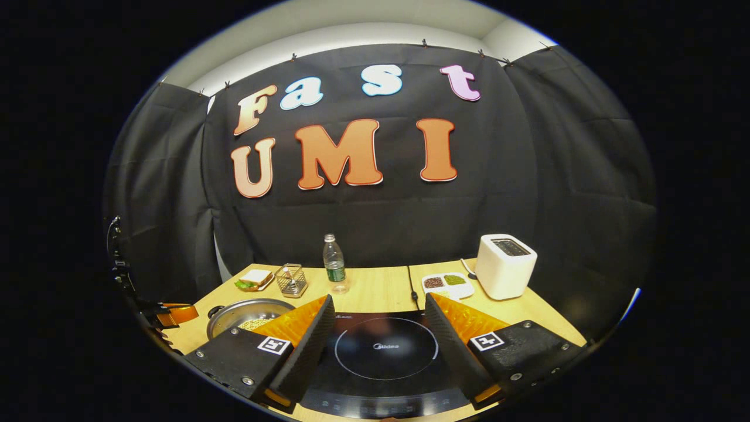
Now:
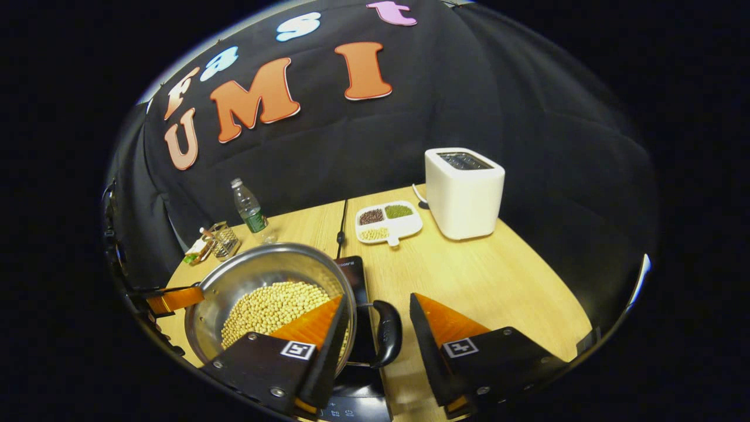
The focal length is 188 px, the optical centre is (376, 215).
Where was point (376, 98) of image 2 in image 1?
[444, 181]
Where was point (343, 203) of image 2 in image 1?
[406, 268]
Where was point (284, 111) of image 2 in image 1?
[368, 178]
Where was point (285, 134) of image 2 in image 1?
[363, 200]
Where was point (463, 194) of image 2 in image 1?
[508, 271]
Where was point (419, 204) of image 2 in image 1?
[469, 275]
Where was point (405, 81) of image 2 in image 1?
[467, 165]
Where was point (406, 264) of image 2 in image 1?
hidden
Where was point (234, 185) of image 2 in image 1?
[328, 240]
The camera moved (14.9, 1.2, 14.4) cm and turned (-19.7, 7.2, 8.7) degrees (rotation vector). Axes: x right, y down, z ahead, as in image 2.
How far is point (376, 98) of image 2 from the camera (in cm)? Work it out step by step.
Same point in image 1: (444, 181)
Lens distortion: too large to triangulate
Estimated depth ≈ 51.3 cm
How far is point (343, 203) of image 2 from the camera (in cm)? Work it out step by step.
Same point in image 1: (406, 268)
Lens distortion: too large to triangulate
Estimated depth ≈ 62.4 cm
